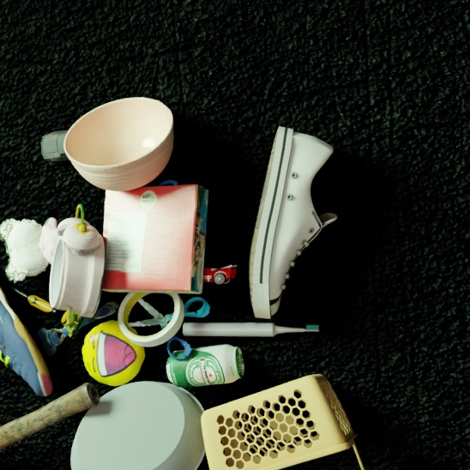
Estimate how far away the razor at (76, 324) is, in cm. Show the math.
Edge pixels: (42, 350), (115, 302)
True span across the view ≈ 12.9 cm
Apparent span = sqrt((115 - 42)^2 + (350 - 302)^2) = 87 px
Focal length ≈ 790 px
Distance = focal length * true span / apparent span = 790 * 12.9 / 87 = 117.1 cm
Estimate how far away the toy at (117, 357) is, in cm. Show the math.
Edge pixels: (87, 333), (133, 378)
True span across the view ≈ 9.4 cm
Apparent span = sqrt((133 - 87)^2 + (378 - 333)^2) = 64 px
Distance = focal length * true span / apparent span = 790 * 9.4 / 64 = 116.0 cm
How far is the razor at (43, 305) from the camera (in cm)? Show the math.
Edge pixels: (14, 290), (83, 322)
True span across the view ≈ 11.4 cm
Apparent span = sqrt((83 - 14)^2 + (322 - 290)^2) = 76 px
Distance = focal length * true span / apparent span = 790 * 11.4 / 76 = 118.5 cm
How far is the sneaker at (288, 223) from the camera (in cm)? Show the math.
Edge pixels: (309, 135), (269, 319)
True span across the view ≈ 24.3 cm
Apparent span = sqrt((309 - 269)^2 + (319 - 135)^2) = 188 px
Distance = focal length * true span / apparent span = 790 * 24.3 / 188 = 102.1 cm
